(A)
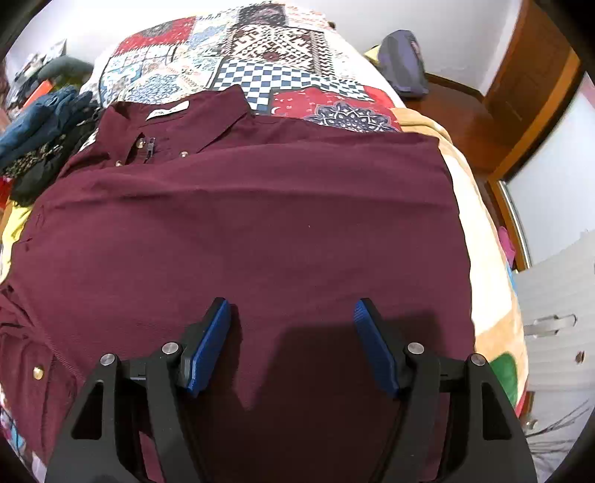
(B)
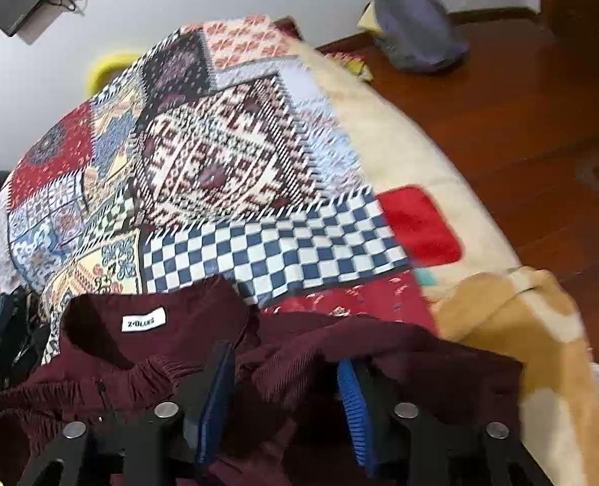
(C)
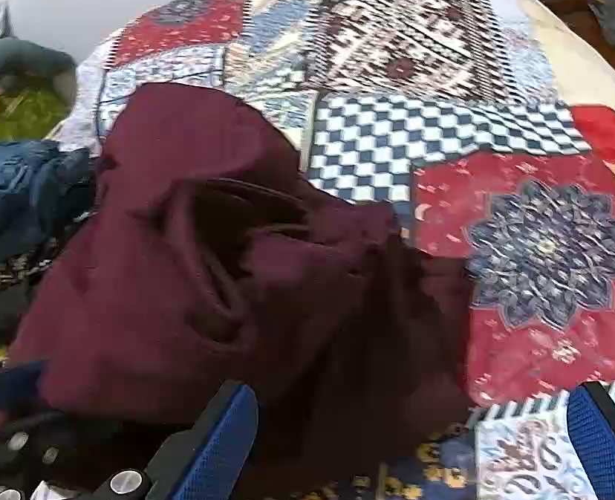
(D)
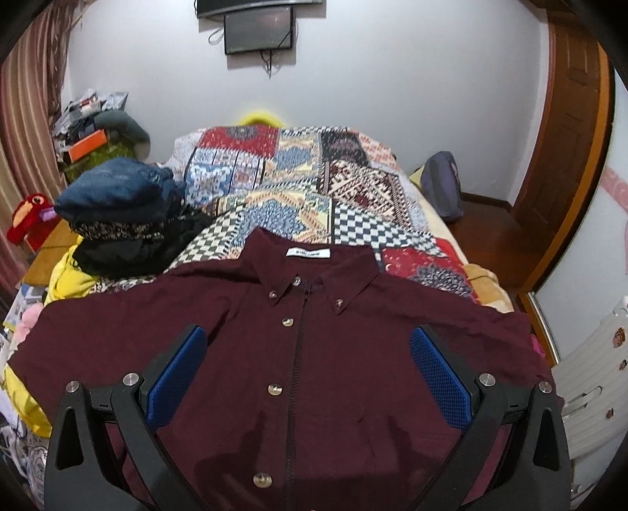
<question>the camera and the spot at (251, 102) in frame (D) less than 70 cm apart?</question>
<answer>No</answer>
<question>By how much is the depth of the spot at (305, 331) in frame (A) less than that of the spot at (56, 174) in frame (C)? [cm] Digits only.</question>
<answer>39.4</answer>
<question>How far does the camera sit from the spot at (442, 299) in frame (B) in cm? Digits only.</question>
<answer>21.5</answer>
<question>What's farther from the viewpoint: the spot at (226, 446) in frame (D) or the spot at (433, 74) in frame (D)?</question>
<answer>spot at (433, 74) in frame (D)</answer>
